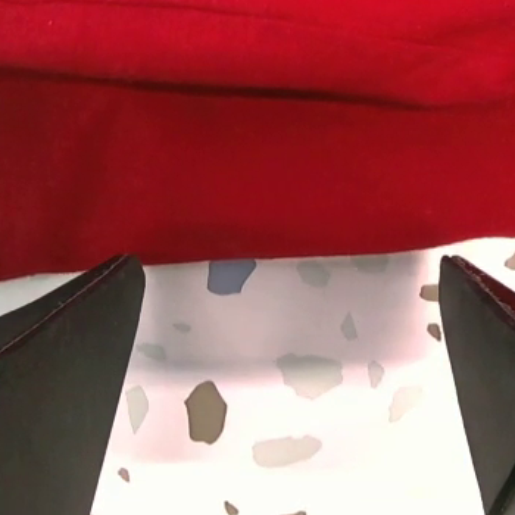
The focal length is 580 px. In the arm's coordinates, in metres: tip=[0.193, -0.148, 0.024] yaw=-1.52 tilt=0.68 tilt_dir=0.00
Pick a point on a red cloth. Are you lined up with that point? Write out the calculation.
Red cloth: pixel (168, 40)
Where the gripper would land if lowered straight down: (288, 253)
Offset right in the image ≈ -0.029 m
Offset up in the image ≈ 0.058 m
Image right, in the arm's axes = (cos(yaw), sin(yaw)) = (cos(-1.52), sin(-1.52)) = (0.051, -0.999)
Image up, in the arm's axes = (-sin(yaw), cos(yaw)) = (0.999, 0.051)
Move = offset right * image right + offset up * image up = -0.029 * (0.051, -0.999) + 0.058 * (0.999, 0.051) = (0.056, 0.032) m
Goal = tip + move = (0.193, -0.148) + (0.056, 0.032) = (0.249, -0.116) m
Length of the move = sqrt(0.056^2 + 0.032^2) = 0.064 m
Lined up (within 0.02 m)? 0.064 >= 0.02, so no
